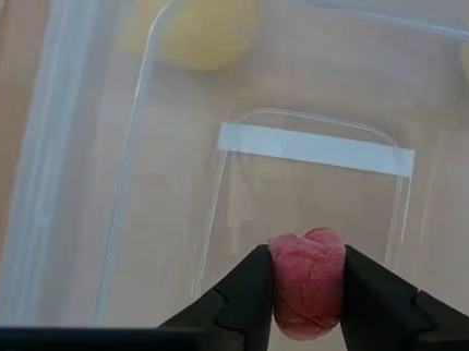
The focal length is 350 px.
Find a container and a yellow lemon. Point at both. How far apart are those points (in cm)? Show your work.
Container: pixel (339, 134), depth: about 14.8 cm
Yellow lemon: pixel (211, 32), depth: about 14.8 cm
Difference in the image plane: about 6.9 cm
Depth difference = 14.8 - 14.8 = 0.0 cm
Straight-line distance = sqrt(difference in the image plane^2 + depth difference^2) = sqrt(6.9^2 + 0.0^2) = 6.9 cm
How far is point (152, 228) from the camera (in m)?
0.15
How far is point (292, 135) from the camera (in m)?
0.15
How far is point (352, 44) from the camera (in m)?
0.15
